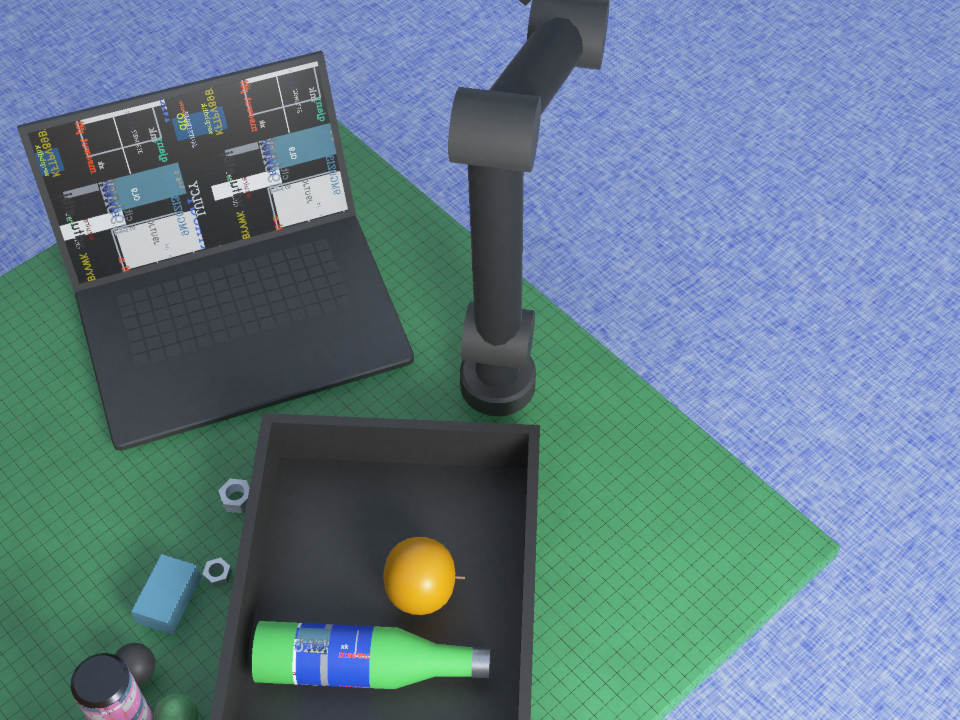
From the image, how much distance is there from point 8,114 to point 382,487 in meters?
1.640

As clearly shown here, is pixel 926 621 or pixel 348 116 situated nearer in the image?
pixel 926 621

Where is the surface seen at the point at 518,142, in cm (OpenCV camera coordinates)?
(3.3, -18.6, 117.2)

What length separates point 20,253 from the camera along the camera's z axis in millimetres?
2554

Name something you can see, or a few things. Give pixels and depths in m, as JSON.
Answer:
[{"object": "bottle", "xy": [357, 656], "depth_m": 1.334}, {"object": "laptop", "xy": [214, 248], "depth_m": 1.690}]

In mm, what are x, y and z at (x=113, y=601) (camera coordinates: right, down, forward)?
(-383, 253, 1435)

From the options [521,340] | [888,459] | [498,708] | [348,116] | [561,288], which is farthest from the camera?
[348,116]

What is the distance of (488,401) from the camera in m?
1.542

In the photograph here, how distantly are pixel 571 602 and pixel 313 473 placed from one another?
320 mm

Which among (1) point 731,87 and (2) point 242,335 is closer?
(2) point 242,335

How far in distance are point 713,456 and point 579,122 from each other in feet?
4.420

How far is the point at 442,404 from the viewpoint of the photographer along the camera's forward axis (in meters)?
1.577

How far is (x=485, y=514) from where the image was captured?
4.890 feet

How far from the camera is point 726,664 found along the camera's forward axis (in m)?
2.080

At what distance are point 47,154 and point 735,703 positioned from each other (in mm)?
1246

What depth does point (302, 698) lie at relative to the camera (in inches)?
53.93

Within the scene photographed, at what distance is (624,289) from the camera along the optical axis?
2.501 m

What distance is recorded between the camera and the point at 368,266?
5.515ft
